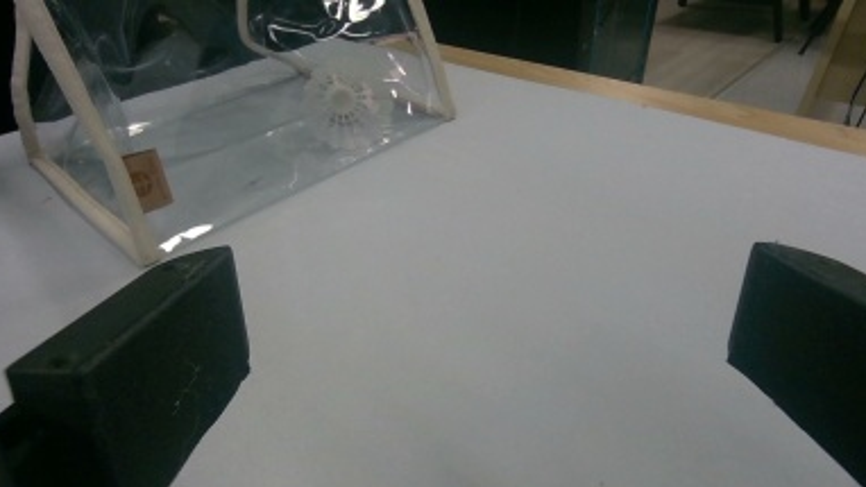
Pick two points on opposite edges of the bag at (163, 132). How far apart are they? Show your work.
Real size ≈ 29.0 cm
Edges: (21, 132), (420, 132)
Size in pixels = 420 − 21 = 399 px
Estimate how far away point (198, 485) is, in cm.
17.2
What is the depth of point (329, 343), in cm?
22.0
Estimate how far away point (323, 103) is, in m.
0.43
